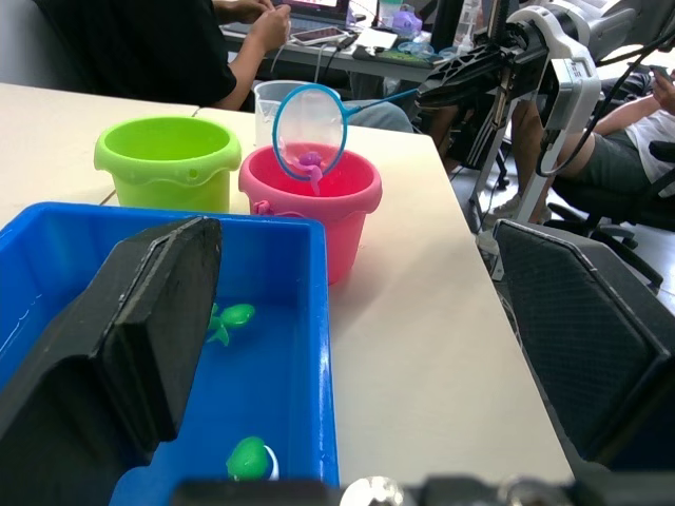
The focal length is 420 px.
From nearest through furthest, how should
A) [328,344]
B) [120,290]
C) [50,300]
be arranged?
[120,290] → [328,344] → [50,300]

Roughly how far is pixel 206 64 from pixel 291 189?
0.643 metres

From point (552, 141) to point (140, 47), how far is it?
2.677 ft

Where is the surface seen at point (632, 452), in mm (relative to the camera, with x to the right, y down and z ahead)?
(45, 30, 61)

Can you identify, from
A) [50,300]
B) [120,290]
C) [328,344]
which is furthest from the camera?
[50,300]

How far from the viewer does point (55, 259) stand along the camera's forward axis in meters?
0.266

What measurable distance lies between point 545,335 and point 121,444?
7.6 cm

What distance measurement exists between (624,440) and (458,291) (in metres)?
0.297

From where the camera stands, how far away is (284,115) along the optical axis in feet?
1.056

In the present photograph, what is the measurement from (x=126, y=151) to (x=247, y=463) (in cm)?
27.9

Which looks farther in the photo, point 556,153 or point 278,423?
point 556,153

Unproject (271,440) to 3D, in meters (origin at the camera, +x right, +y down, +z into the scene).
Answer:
(-0.031, 0.095, 0.207)

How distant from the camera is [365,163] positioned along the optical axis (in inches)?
12.76

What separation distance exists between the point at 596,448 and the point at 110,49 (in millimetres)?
989

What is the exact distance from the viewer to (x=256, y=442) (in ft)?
0.648

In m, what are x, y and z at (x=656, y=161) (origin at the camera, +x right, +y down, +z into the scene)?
(0.975, -0.272, 1.214)

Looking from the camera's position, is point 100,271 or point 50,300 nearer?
point 100,271

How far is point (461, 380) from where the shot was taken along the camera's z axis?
26.9cm

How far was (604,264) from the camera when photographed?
0.067m

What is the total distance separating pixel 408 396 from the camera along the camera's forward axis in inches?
9.96

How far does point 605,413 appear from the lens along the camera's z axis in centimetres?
6.3

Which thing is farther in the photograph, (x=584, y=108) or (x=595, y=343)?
(x=584, y=108)

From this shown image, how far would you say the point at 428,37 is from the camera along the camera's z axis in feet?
4.760
